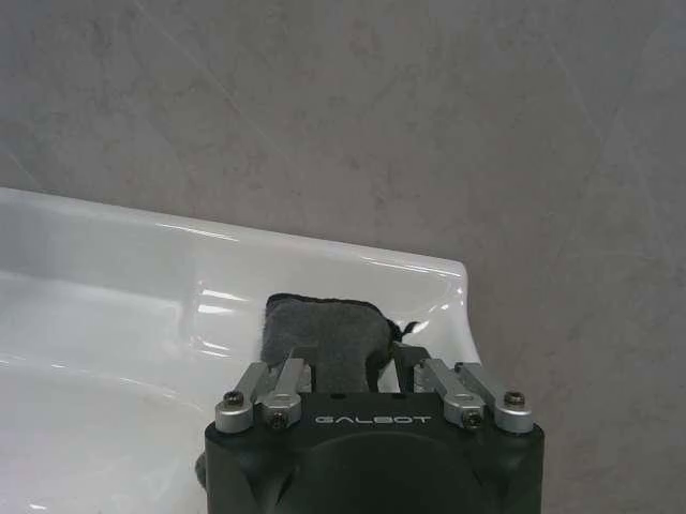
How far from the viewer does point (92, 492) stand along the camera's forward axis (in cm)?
23.9

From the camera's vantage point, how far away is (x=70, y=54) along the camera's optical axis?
0.292 meters

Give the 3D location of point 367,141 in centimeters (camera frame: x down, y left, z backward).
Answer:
(-8.6, -2.1, -30.6)

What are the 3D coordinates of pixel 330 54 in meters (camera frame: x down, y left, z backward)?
(-0.139, 0.006, -0.283)

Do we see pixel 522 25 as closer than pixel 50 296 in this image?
Yes

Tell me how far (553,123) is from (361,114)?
0.135m

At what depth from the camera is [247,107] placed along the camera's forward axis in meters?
0.302

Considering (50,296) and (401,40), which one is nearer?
(401,40)

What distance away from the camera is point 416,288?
0.313 m

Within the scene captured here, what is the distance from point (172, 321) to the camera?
12.58 inches

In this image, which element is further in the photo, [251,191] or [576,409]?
[576,409]

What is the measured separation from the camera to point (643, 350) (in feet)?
1.188

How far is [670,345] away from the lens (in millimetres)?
358

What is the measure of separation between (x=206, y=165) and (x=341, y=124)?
109mm

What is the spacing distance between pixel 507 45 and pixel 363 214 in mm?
151

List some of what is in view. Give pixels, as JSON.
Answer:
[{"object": "towel", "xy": [324, 338]}]

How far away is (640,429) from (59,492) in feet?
1.575

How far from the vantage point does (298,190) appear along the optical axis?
325 millimetres
